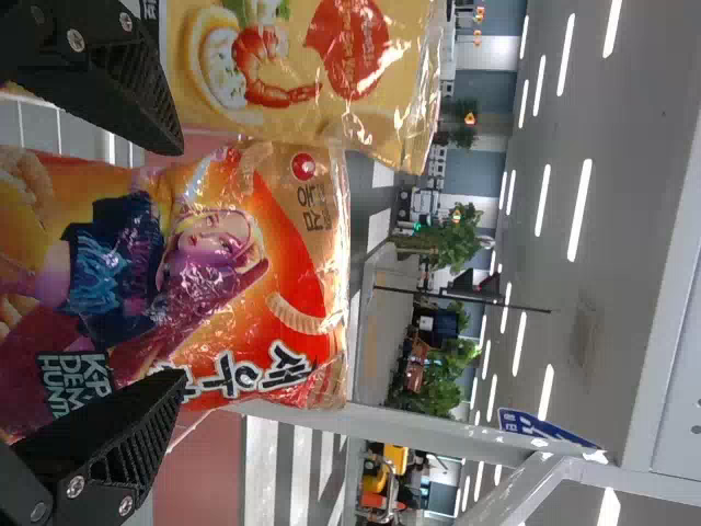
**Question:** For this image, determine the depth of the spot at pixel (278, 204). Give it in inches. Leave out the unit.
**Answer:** 8.2

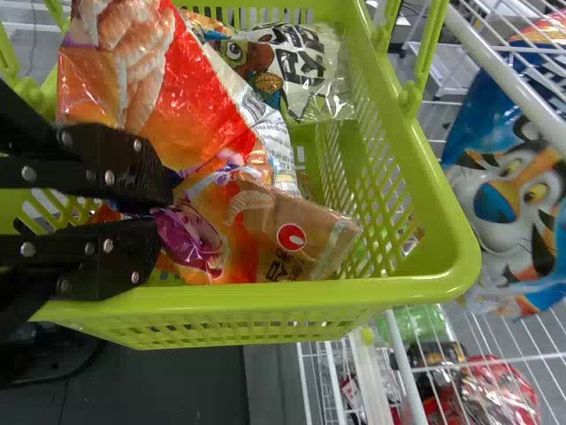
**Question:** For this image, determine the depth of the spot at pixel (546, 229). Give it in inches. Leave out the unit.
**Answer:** 13.2

